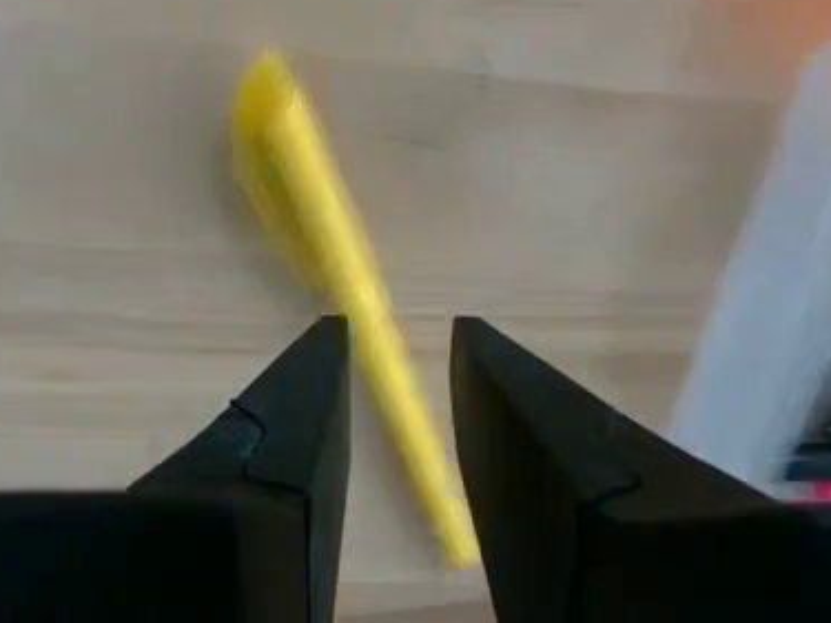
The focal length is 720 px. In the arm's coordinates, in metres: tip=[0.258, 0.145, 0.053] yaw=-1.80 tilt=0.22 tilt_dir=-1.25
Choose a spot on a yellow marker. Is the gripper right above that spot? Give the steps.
Yellow marker: pixel (286, 171)
Going straight down, the gripper lands at: (351, 268)
Offset right in the picture ≈ -0.013 m
Offset up in the picture ≈ 0.022 m
Picture right, in the arm's axes = (cos(yaw), sin(yaw)) = (cos(-1.80), sin(-1.80)) = (-0.227, -0.974)
Picture up, in the arm's axes = (-sin(yaw), cos(yaw)) = (0.974, -0.227)
Move = offset right * picture right + offset up * picture up = -0.013 * (-0.227, -0.974) + 0.022 * (0.974, -0.227) = (0.024, 0.008) m
Goal = tip + move = (0.258, 0.145) + (0.024, 0.008) = (0.282, 0.153) m
Distance to move = sqrt(0.024^2 + 0.008^2) = 0.025 m
Lined up (within 0.02 m)? 0.025 >= 0.02, so no
